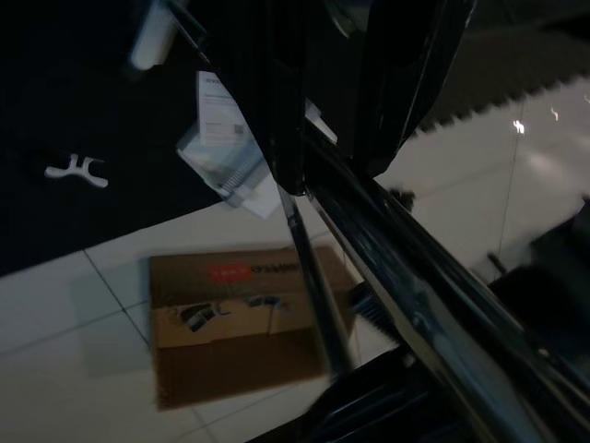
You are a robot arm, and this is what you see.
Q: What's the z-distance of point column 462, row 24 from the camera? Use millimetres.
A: 64 millimetres.
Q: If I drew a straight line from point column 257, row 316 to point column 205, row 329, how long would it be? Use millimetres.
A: 123 millimetres.
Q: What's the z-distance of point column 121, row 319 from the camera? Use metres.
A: 0.769 metres.
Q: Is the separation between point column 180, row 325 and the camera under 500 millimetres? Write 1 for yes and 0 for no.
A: 0
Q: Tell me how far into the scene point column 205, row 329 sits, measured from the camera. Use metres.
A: 0.834 metres.
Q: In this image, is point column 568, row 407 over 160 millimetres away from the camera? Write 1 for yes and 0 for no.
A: 0
